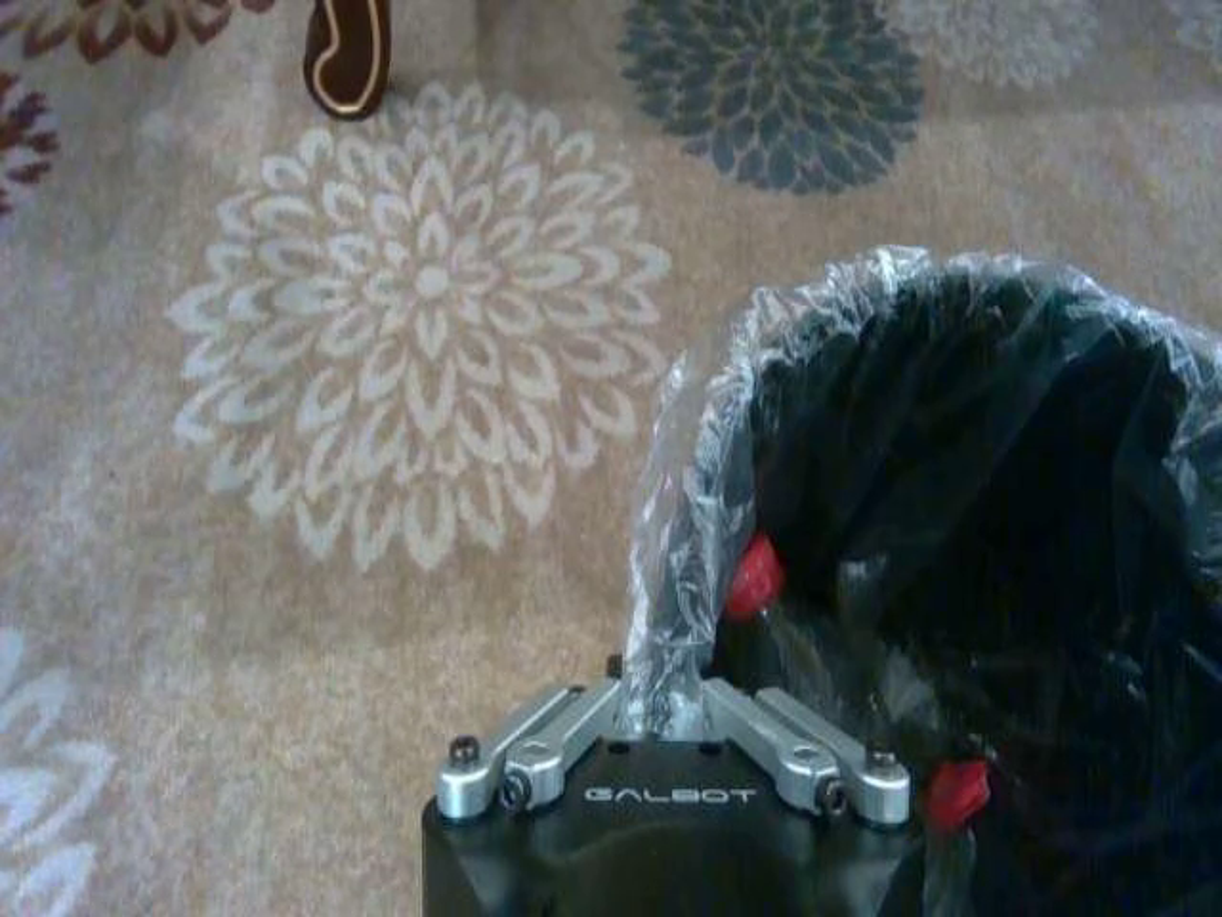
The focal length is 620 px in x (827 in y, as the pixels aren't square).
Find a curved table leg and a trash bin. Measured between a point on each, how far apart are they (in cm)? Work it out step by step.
Curved table leg: at (354, 46), depth ≈ 60.7 cm
Trash bin: at (969, 444), depth ≈ 24.4 cm
Gap in the image plane ≈ 50.0 cm
Depth gap = 60.7 - 24.4 = 36.3 cm
Distance = sqrt(gap in the image plane^2 + depth gap^2) = sqrt(50.0^2 + 36.3^2) = 61.8 cm
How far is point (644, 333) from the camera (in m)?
0.573
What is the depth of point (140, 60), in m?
0.669
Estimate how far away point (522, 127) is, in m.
0.672
